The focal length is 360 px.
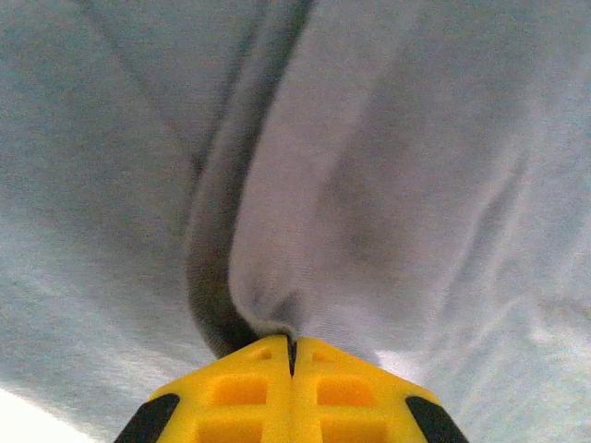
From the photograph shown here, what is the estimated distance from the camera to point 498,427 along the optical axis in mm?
218

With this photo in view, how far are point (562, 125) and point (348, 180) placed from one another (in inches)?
3.00

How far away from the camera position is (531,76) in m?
0.096

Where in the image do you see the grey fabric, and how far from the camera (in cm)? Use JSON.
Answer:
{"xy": [369, 203], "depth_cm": 9.6}

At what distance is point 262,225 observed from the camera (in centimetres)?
9.0

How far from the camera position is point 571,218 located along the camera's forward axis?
137 mm

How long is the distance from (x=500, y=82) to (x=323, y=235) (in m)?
0.061

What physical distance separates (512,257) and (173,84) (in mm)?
131

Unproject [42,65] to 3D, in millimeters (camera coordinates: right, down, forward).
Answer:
(-47, -30, 68)

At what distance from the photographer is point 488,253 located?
0.126 m

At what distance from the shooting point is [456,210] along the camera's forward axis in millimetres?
106

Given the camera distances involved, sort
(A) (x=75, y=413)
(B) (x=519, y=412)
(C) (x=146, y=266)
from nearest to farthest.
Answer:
(C) (x=146, y=266)
(A) (x=75, y=413)
(B) (x=519, y=412)

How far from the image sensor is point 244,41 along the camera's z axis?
0.246 ft

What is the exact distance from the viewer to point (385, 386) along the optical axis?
0.067 meters

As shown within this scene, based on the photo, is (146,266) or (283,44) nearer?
(283,44)

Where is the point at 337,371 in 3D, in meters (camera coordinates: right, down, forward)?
(0.010, 0.029, 0.072)

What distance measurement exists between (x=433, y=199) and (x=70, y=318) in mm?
104

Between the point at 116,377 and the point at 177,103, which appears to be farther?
the point at 116,377
